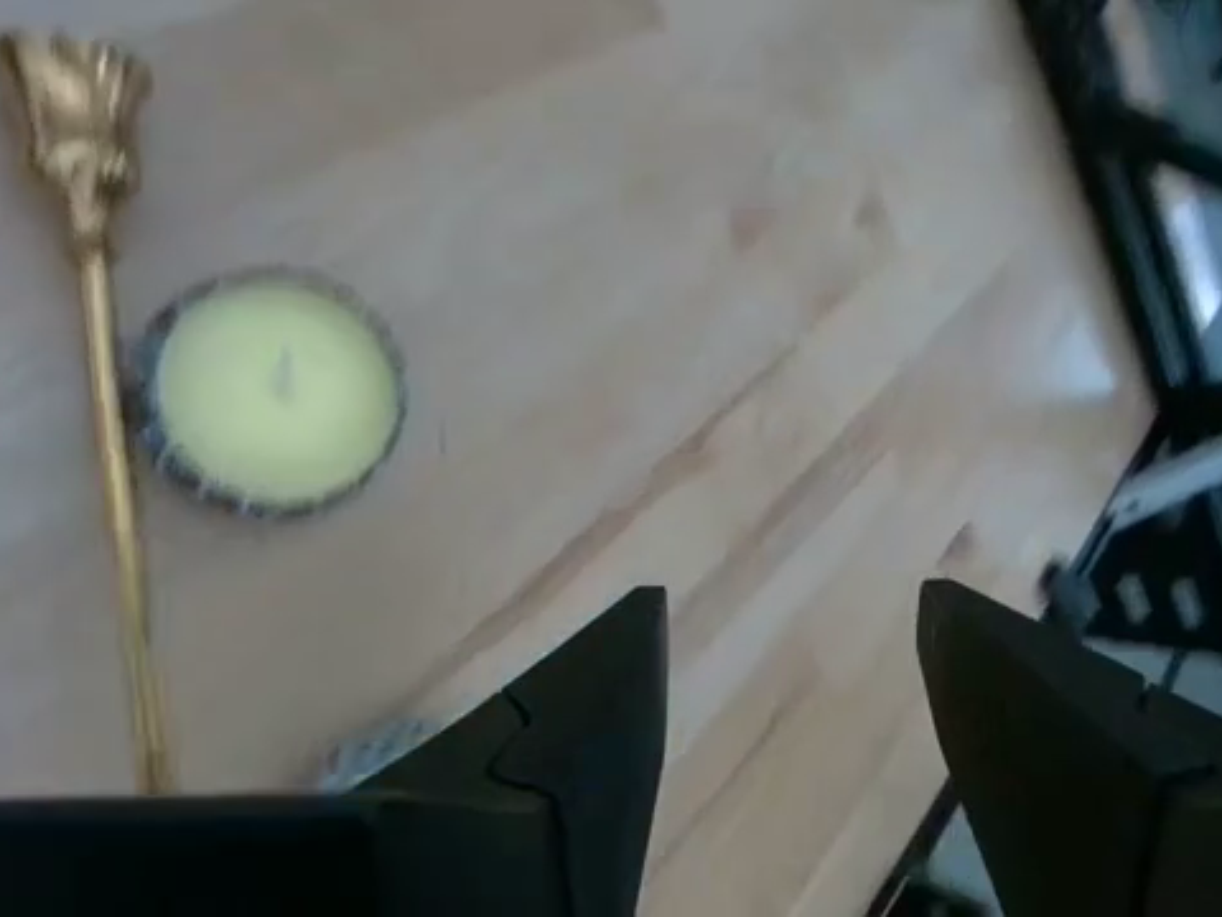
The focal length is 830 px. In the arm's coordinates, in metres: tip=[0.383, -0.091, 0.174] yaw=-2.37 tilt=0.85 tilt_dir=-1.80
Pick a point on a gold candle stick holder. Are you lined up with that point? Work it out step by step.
Gold candle stick holder: pixel (75, 85)
Spot straight below the gripper: (333, 567)
Offset right in the picture ~ -0.067 m
Offset up in the picture ~ 0.109 m
Picture right, in the arm's axes = (cos(yaw), sin(yaw)) = (cos(-2.37), sin(-2.37)) = (-0.717, -0.697)
Picture up, in the arm's axes = (-sin(yaw), cos(yaw)) = (0.697, -0.717)
Move = offset right * picture right + offset up * picture up = -0.067 * (-0.717, -0.697) + 0.109 * (0.697, -0.717) = (0.124, -0.031) m
Goal = tip + move = (0.383, -0.091) + (0.124, -0.031) = (0.507, -0.122) m
Length of the move = sqrt(0.124**2 + (-0.031)**2) = 0.128 m
Lined up (within 0.02 m)? 0.128 >= 0.02, so no
